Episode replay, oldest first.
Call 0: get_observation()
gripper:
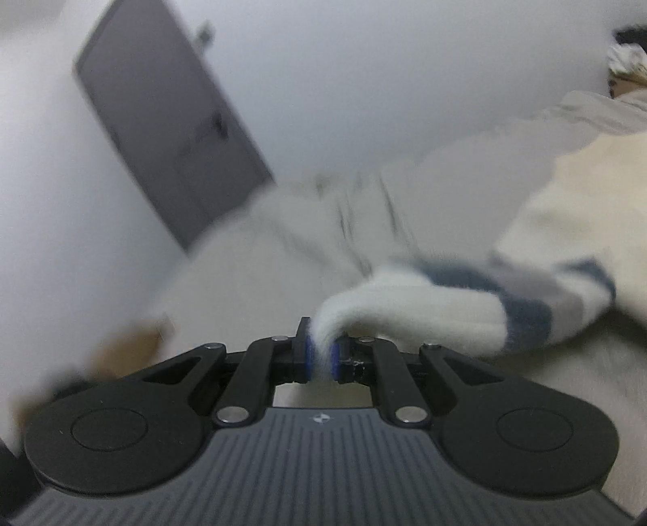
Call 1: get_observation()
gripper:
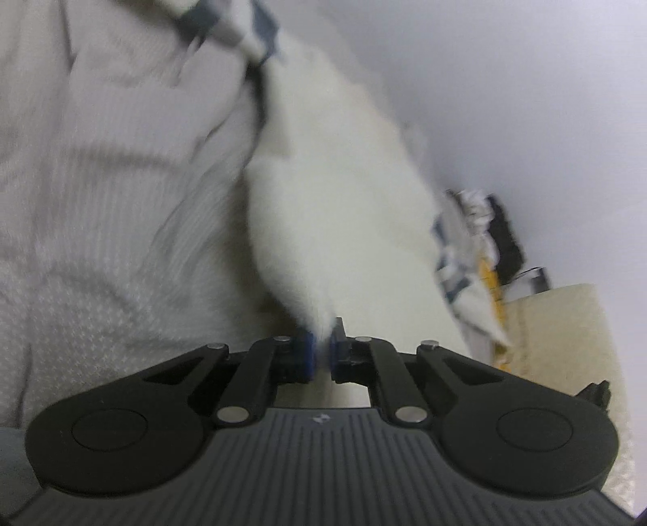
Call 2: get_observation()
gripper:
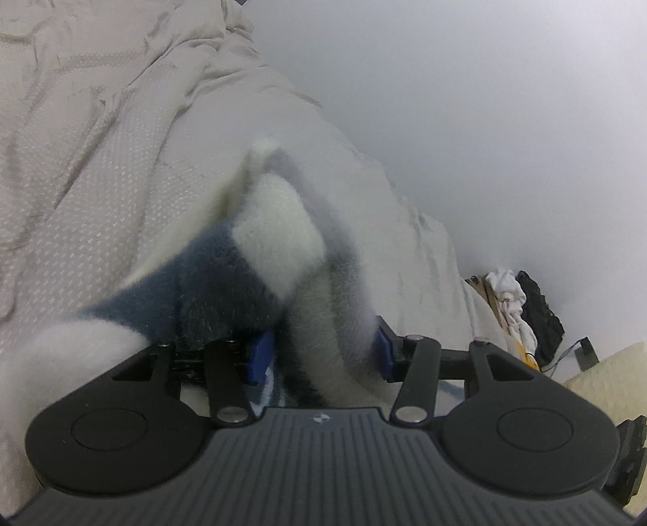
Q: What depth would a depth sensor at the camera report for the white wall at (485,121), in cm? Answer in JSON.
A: {"value_cm": 87.1}
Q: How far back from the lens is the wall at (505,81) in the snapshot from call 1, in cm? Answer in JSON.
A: {"value_cm": 98.9}
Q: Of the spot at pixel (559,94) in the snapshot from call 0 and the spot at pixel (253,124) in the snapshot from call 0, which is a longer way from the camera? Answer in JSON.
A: {"value": "spot at pixel (253,124) in the snapshot from call 0"}
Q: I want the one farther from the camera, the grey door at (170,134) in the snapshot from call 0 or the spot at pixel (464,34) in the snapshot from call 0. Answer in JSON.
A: {"value": "grey door at (170,134) in the snapshot from call 0"}
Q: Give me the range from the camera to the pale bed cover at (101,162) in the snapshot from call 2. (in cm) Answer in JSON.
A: {"value_cm": 18.0}
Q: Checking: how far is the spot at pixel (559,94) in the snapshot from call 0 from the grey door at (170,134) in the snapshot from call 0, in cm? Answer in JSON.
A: {"value_cm": 189.8}
